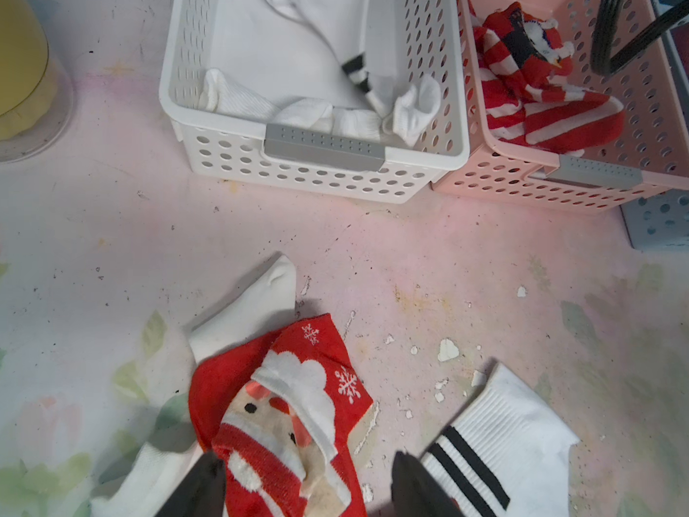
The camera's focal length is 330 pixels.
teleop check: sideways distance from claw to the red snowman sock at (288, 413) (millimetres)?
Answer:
left: 13 millimetres
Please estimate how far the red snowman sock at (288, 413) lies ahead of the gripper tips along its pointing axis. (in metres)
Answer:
approx. 0.084 metres
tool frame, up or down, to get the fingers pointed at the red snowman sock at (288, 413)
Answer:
down
